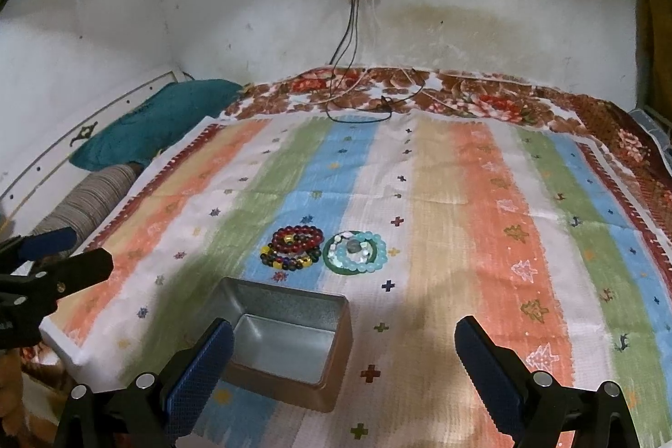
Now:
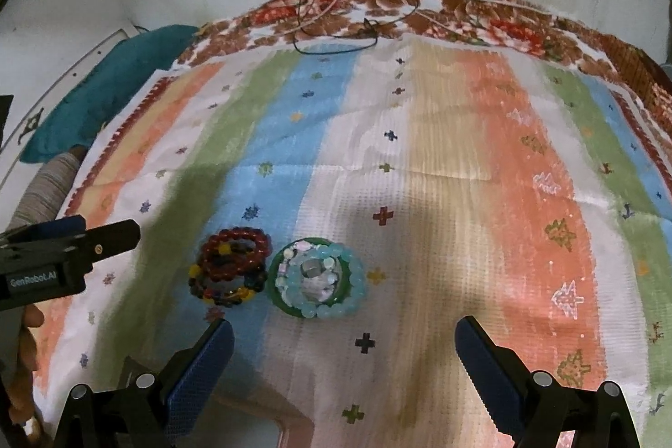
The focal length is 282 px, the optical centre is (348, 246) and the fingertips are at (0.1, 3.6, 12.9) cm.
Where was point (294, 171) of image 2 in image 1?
[337, 196]
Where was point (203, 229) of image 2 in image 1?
[269, 227]
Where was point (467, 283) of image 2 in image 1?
[451, 257]
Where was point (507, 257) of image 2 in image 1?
[477, 244]
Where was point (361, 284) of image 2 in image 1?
[384, 254]
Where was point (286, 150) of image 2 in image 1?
[329, 184]
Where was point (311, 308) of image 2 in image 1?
[353, 267]
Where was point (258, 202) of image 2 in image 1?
[311, 214]
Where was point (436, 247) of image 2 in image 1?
[431, 237]
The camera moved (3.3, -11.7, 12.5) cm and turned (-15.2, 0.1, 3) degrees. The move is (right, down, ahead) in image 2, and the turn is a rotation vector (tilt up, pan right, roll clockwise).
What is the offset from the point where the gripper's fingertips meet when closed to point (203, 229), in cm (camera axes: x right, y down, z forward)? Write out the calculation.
Match in image 1: (269, 227)
Lens distortion: significant, but it mostly cancels in the depth
With the camera's turn undone = (269, 227) rotated by (15.2, -0.1, -3) degrees = (261, 153)
Parallax in y = 153 - 229 = -76 px
Pixels from centre = 153 - 246 = -93 px
Depth = (focal length * move down - pixels from centre * move ahead) / parallax = (282 * (-11.7) - (-93) * 12.5) / (-76) = (-3299.4 - (-1162.5)) / (-76) = -2136.9 / (-76) = 28.1 cm
Right of the camera: about -16.0 cm
Down from the camera: about -1.9 cm
From the fingertips = (right, down, depth) - fingertips = (-16.0, -1.9, 28.1) - (0.1, 3.6, 12.9) = (-16.1, -5.5, 15.2) cm
If I closed now, would that point be between the fingertips? no
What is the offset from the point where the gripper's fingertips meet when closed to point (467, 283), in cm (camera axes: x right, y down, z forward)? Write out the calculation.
Match in image 1: (451, 257)
Lens distortion: small
With the camera's turn undone = (451, 257) rotated by (15.2, -0.1, -3) degrees = (452, 175)
Parallax in y = 175 - 283 = -108 px
Pixels from centre = 175 - 246 = -71 px
Depth = (focal length * move down - pixels from centre * move ahead) / parallax = (282 * (-11.7) - (-71) * 12.5) / (-108) = (-3299.4 - (-887.5)) / (-108) = -2411.9 / (-108) = 22.3 cm
Right of the camera: about 10.1 cm
Down from the camera: about 3.2 cm
From the fingertips = (right, down, depth) - fingertips = (10.1, 3.2, 22.3) - (0.1, 3.6, 12.9) = (10.0, -0.4, 9.4) cm
If I closed now, would that point be between the fingertips? no
